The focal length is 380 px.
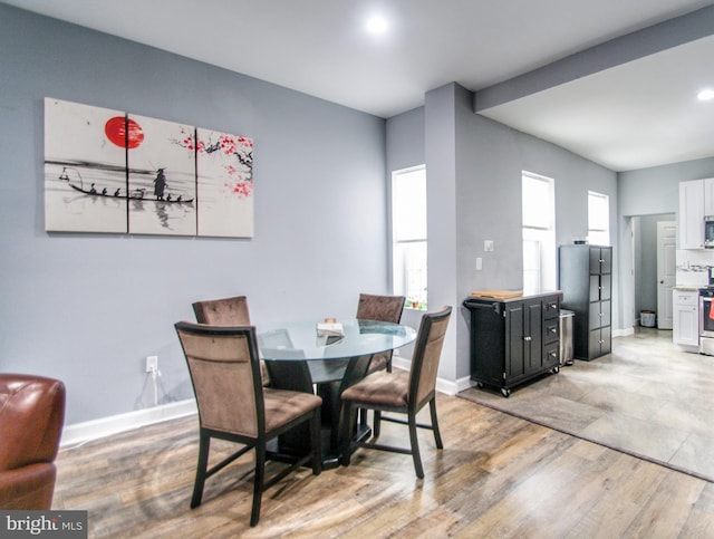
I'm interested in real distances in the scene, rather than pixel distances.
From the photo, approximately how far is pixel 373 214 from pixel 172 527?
339 cm

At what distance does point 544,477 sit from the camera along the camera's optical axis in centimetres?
220

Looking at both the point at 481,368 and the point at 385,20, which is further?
the point at 481,368

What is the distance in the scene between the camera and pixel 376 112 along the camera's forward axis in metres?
4.32

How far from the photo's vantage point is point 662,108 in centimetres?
374

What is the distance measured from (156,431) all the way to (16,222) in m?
1.72

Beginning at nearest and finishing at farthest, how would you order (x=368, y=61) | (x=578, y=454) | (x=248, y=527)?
1. (x=248, y=527)
2. (x=578, y=454)
3. (x=368, y=61)

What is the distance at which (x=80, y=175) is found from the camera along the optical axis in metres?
2.64

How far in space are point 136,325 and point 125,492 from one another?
47.8 inches

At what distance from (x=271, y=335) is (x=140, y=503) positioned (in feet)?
3.83

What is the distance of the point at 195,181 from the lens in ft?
10.2

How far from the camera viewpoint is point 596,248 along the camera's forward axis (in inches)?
187

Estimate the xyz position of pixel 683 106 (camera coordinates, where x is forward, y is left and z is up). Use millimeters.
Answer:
(3693, -3200, 1597)

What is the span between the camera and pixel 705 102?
3.60m

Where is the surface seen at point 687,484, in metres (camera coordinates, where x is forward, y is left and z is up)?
(2.12, -1.86, -1.21)

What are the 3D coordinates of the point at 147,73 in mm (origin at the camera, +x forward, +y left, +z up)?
(2918, 1621, 1521)

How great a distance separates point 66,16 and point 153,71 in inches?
22.5

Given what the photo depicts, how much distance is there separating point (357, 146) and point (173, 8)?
217 cm

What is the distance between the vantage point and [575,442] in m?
2.61

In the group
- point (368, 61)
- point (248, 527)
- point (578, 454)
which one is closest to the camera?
point (248, 527)

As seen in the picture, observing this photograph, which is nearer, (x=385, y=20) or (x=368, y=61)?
(x=385, y=20)

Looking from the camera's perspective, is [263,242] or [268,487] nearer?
[268,487]

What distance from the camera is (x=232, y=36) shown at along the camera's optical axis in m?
2.80
